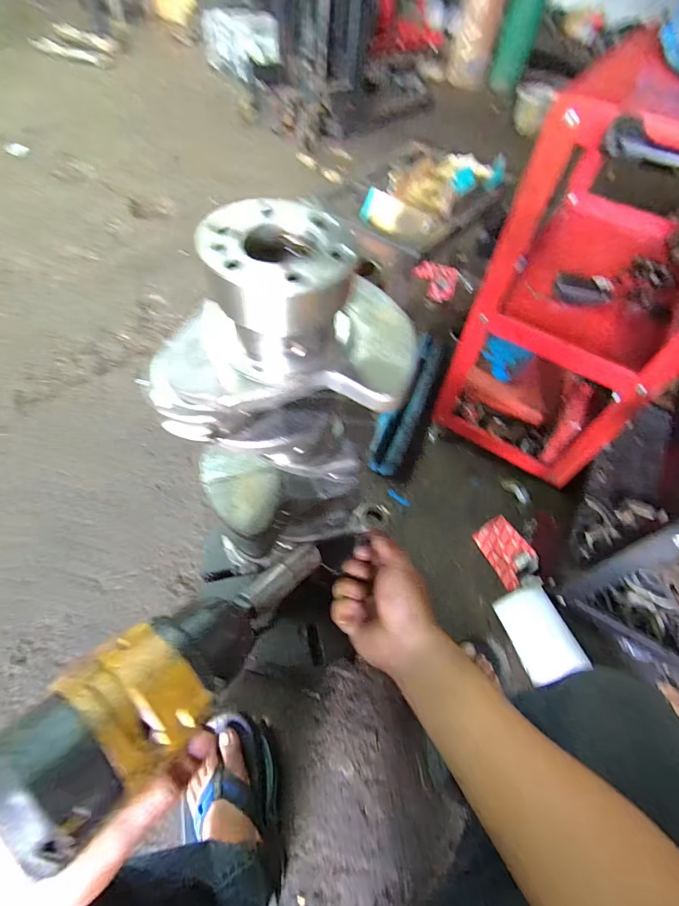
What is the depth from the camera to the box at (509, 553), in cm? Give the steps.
Opposite edges: (492, 518), (531, 576)
True size across the view ≈ 15.3 cm
Apparent size = √((531 − 492)² + (576 − 518)²) = 70 px
Focal length ≈ 400 px
Depth = focal length × true size ÷ apparent size = 400 × 15.3 ÷ 70 = 87.4 cm
